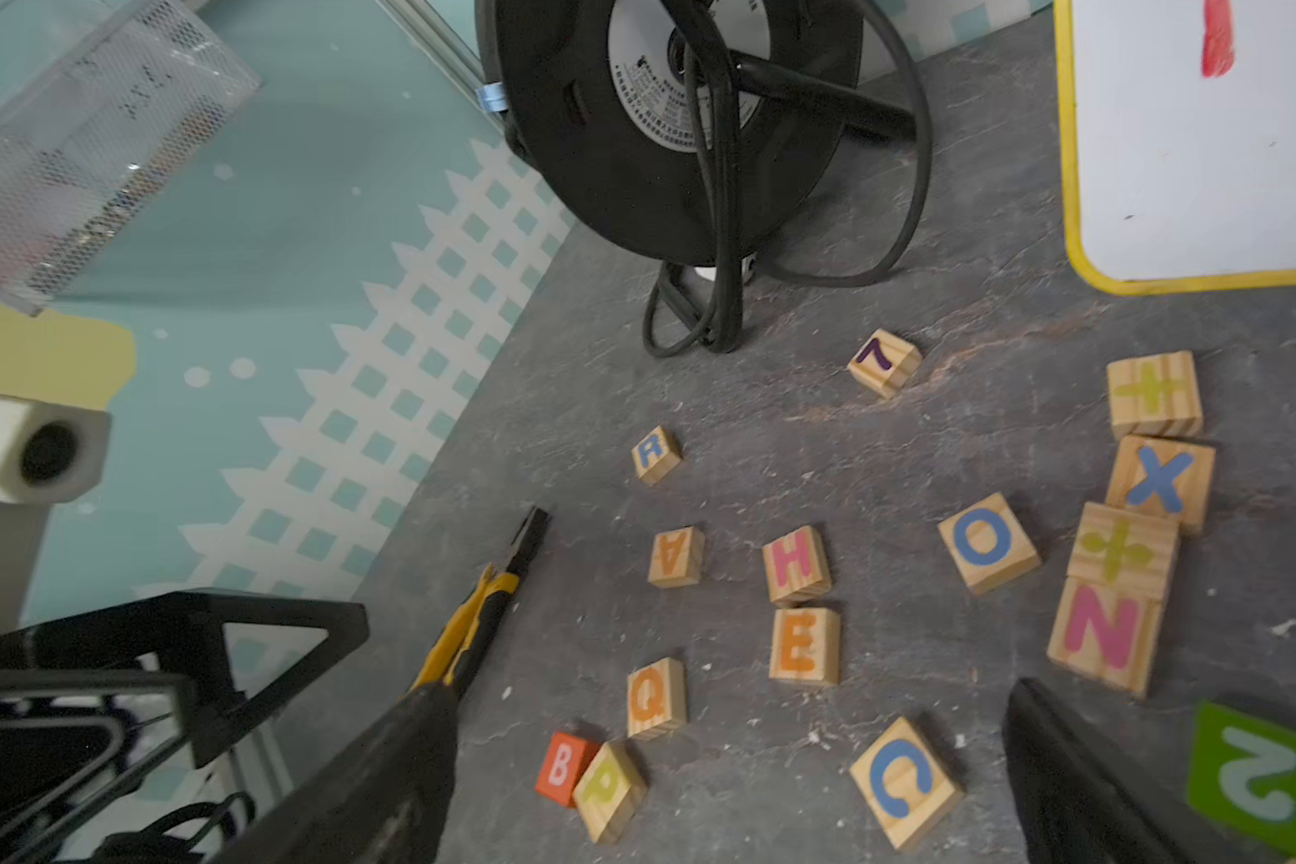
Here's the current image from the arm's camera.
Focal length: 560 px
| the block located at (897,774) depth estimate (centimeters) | 21.8 |
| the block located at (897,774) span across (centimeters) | 3.2 |
